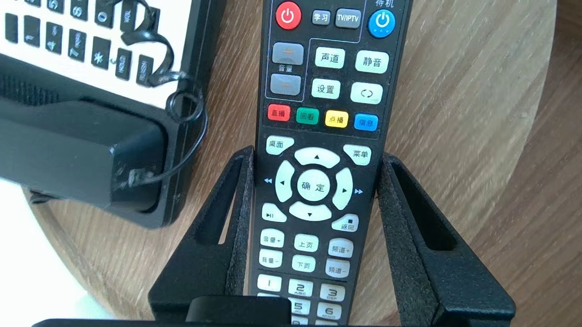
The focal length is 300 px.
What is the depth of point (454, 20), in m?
0.134
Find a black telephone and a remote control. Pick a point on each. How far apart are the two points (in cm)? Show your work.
Black telephone: at (91, 55), depth ≈ 15.5 cm
Remote control: at (318, 113), depth ≈ 11.4 cm
Offset across the image ≈ 12.3 cm
Depth offset = 15.5 − 11.4 = 4.1 cm
Straight-line distance = √(offset across the image² + depth offset²) = √(12.3² + 4.1²) = 13.0 cm
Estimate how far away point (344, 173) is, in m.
0.120
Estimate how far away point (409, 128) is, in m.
0.149
